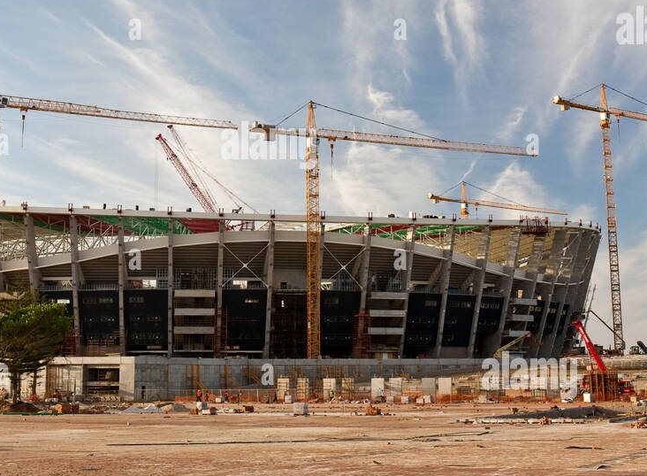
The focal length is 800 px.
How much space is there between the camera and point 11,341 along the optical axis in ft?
58.9

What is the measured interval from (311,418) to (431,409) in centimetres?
1292

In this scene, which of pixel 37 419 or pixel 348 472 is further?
pixel 37 419

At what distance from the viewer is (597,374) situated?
60.8 meters

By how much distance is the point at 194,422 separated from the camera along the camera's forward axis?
46.6 meters

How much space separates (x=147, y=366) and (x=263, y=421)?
3168 centimetres

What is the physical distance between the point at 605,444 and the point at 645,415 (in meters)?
20.2

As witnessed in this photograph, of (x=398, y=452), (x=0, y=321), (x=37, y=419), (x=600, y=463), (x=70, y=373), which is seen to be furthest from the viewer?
(x=70, y=373)

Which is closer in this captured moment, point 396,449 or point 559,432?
point 396,449

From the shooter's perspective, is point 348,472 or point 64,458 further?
point 64,458

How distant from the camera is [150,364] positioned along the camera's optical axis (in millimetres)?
76099

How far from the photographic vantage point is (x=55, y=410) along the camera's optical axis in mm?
56440

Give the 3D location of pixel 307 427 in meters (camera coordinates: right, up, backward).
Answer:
(-0.87, -9.37, -40.63)

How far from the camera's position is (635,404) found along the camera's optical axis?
55347mm

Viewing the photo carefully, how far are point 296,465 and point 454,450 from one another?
651 cm

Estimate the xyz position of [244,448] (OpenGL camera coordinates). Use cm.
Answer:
(-279, -729, -2843)

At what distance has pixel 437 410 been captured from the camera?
56792 mm

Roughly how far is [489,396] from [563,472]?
48.9 metres

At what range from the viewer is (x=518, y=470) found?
1944 cm

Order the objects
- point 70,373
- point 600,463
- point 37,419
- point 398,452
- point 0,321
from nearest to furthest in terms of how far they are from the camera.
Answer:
point 0,321 → point 600,463 → point 398,452 → point 37,419 → point 70,373

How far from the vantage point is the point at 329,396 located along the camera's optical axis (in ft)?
245

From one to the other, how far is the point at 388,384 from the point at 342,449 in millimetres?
49643

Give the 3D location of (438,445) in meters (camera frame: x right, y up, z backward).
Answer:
(3.89, -7.05, -28.33)
